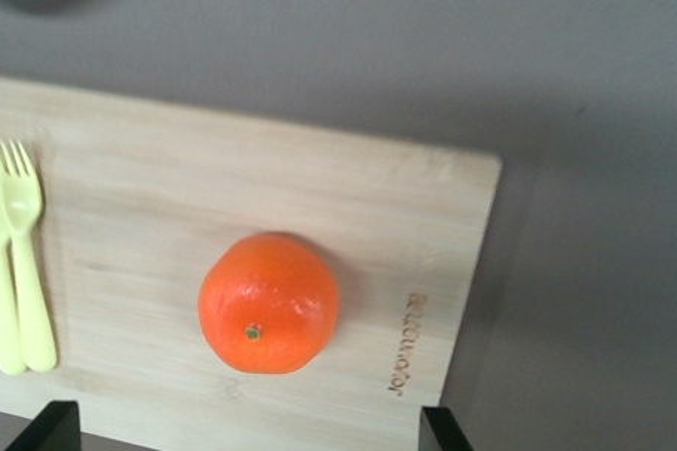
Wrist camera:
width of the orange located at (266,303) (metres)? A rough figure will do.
0.07
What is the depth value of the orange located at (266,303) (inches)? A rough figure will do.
11
